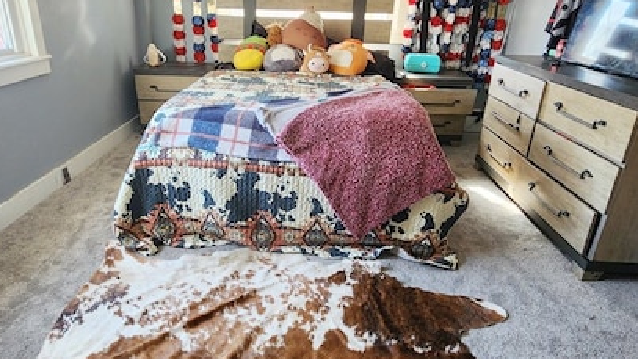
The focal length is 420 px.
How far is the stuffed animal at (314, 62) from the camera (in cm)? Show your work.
Edges: (311, 44), (311, 76)
True span ≈ 25.8 cm
Apparent span = 76 - 44 = 32 px
Depth = focal length · true span / apparent span = 420 · 25.8 / 32 = 338.6 cm
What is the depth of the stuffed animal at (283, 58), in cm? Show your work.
Edges: (263, 58), (302, 58)
True span ≈ 33.0 cm
Apparent span = 302 - 263 = 39 px
Depth = focal length · true span / apparent span = 420 · 33.0 / 39 = 355.4 cm
